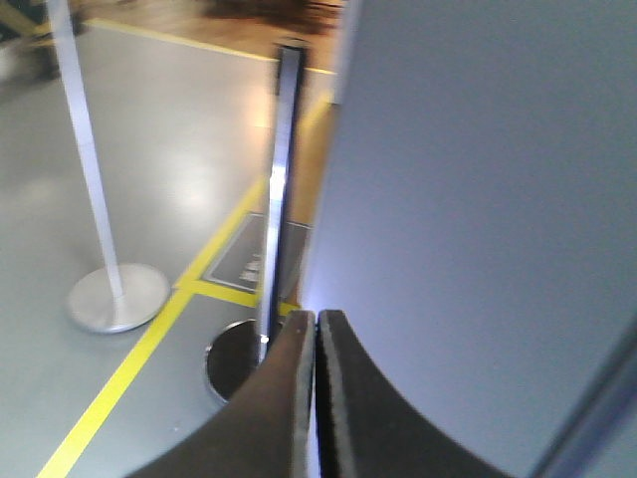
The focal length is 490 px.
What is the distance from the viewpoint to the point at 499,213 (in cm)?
49.8

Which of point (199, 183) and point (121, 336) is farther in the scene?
point (199, 183)

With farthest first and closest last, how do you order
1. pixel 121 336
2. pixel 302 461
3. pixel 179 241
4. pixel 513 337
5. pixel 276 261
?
pixel 179 241 > pixel 121 336 > pixel 276 261 > pixel 513 337 > pixel 302 461

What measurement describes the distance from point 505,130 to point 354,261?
231 millimetres

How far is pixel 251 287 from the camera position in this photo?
1.607 m

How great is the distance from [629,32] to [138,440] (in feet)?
3.959

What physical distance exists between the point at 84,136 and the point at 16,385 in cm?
64.5

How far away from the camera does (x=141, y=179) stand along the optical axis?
6.918 feet

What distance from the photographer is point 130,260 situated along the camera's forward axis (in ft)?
5.487

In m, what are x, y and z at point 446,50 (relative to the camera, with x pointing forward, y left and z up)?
(0.439, -0.114, 0.154)

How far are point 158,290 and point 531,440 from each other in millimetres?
1158

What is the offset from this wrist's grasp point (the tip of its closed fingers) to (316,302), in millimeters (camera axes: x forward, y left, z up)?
(549, 2, -76)

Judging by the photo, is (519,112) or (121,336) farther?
(121,336)

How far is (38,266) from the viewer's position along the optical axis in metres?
1.604

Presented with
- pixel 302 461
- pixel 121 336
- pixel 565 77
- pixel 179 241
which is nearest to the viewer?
pixel 302 461

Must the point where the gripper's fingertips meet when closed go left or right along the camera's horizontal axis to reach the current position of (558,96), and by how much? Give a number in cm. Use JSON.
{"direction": "right", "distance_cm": 20.2}

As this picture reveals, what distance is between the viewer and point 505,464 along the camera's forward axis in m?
0.689

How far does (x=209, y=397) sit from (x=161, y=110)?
1.910 m

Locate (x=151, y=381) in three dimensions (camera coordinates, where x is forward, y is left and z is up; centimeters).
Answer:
(128.7, 42.8, -40.8)

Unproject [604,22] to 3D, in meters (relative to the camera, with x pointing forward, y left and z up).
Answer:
(0.381, -0.220, 0.155)

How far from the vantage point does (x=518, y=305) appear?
543mm

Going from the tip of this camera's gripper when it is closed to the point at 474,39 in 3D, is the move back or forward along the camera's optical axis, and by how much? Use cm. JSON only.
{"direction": "forward", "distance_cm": 30.8}

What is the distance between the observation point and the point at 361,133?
505mm

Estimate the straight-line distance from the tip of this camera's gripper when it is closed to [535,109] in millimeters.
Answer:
388

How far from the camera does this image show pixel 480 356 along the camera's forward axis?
0.595 m

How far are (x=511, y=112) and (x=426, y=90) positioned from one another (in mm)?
78

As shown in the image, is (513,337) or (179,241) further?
(179,241)
